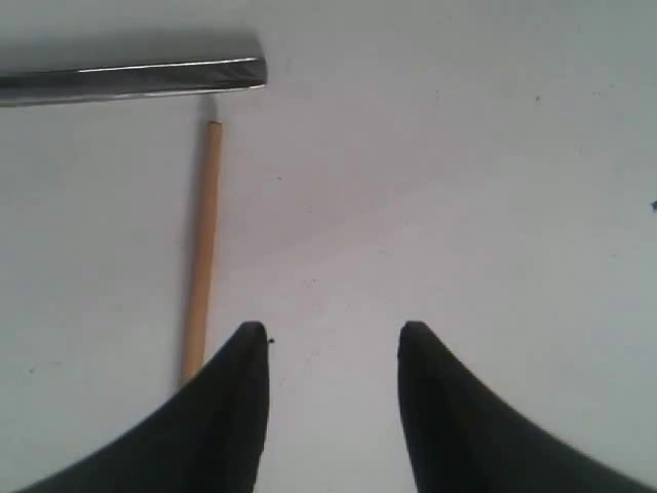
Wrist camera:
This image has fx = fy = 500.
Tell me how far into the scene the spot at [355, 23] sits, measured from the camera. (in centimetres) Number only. 16.7
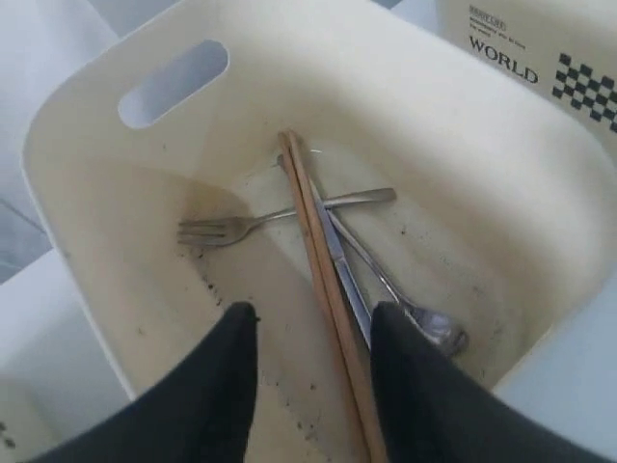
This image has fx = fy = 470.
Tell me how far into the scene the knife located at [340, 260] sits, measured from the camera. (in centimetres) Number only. 30.9
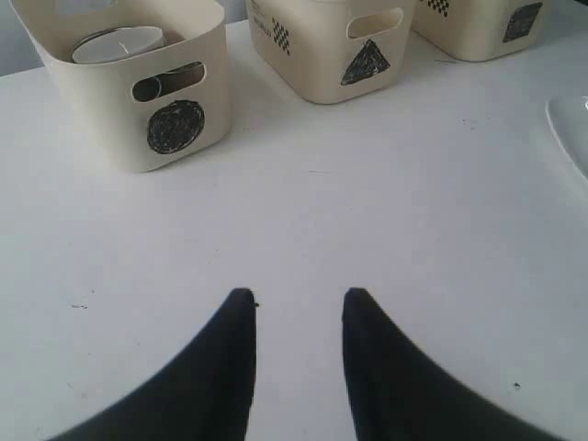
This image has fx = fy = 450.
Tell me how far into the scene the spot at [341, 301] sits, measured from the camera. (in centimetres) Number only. 39.1
